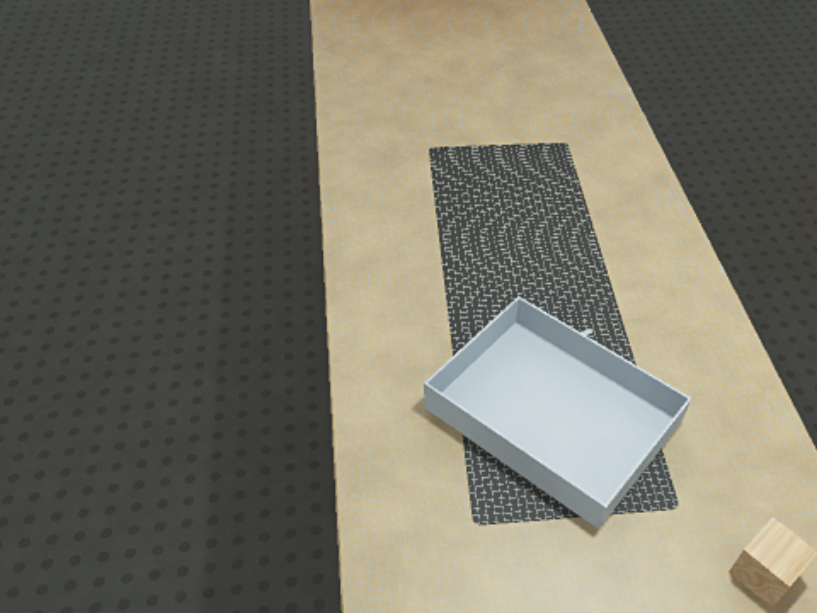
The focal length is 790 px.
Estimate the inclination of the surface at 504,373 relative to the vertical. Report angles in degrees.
90
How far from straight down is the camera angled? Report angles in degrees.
43
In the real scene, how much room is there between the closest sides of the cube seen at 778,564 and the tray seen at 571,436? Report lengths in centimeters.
12.2
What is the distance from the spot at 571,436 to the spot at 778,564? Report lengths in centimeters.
24.2
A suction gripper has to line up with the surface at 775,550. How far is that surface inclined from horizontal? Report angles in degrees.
0
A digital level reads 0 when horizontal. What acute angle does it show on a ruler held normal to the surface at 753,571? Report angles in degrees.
1
